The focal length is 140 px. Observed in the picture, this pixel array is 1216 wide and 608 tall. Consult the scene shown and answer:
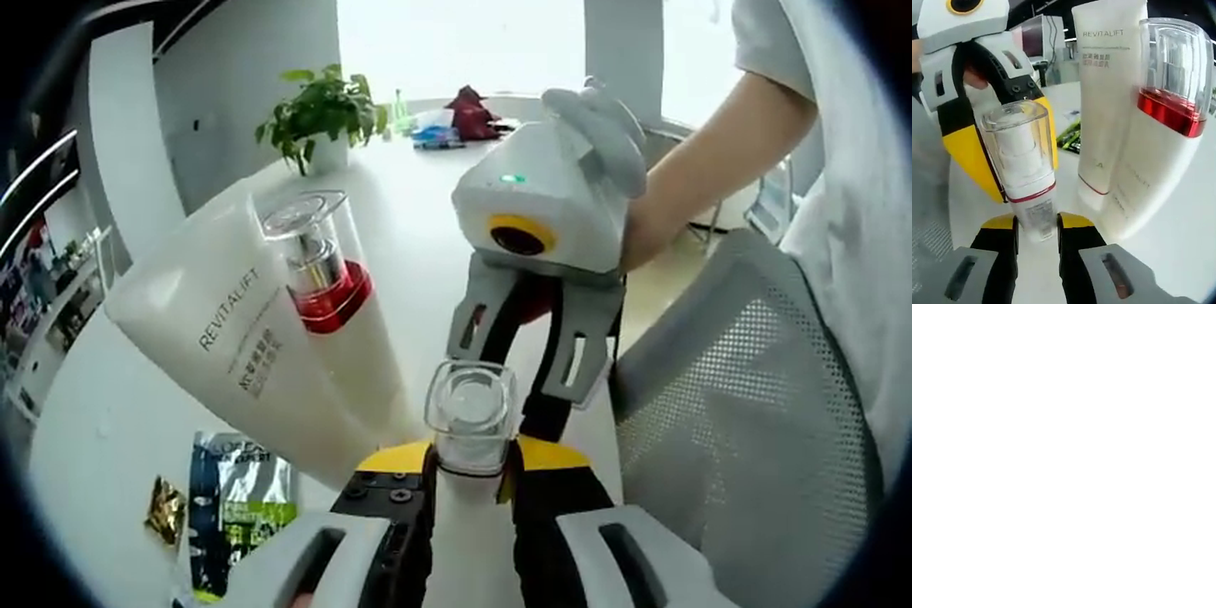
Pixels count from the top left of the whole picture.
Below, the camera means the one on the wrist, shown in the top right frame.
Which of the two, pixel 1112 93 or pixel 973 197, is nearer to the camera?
pixel 1112 93

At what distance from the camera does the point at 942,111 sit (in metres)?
0.06

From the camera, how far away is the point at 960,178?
0.18 m

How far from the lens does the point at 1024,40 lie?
582mm

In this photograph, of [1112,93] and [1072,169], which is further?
[1072,169]

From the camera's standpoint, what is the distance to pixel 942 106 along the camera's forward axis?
0.06 m

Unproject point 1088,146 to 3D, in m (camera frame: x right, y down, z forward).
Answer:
(0.020, -0.004, 0.120)

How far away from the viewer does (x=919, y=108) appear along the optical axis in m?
0.20

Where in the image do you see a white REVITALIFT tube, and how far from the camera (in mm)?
(1104, 103), 89 mm

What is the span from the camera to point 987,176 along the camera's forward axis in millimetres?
68

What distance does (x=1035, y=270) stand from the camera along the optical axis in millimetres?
96

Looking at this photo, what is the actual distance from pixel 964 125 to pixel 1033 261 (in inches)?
4.98

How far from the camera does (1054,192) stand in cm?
8.4

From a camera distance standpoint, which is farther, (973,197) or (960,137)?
(973,197)

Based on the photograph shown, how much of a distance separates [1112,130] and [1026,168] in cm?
6.2

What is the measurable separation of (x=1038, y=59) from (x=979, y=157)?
64.4 cm

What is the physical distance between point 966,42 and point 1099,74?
0.11 metres

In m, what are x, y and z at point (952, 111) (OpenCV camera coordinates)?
(-0.062, -0.024, 0.062)
